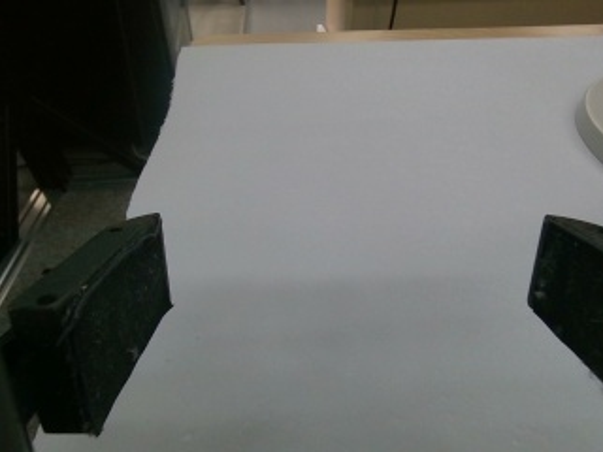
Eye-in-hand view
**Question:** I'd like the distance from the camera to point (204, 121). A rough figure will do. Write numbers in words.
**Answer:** twenty-seven centimetres

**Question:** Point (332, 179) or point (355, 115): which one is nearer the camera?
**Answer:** point (332, 179)

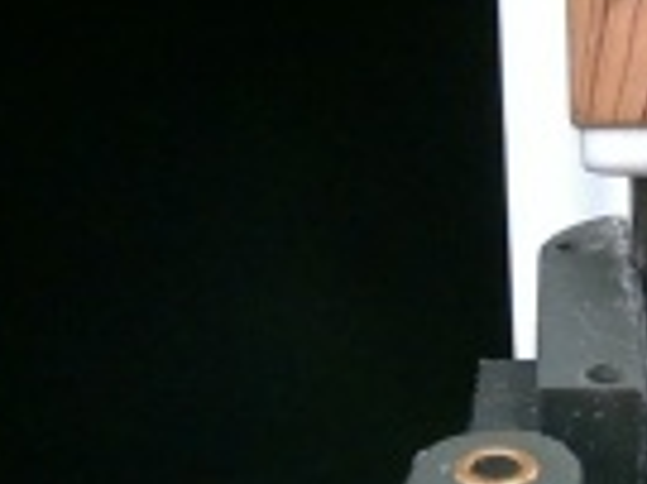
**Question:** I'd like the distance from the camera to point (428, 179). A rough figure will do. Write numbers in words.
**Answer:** one hundred thirty-five centimetres

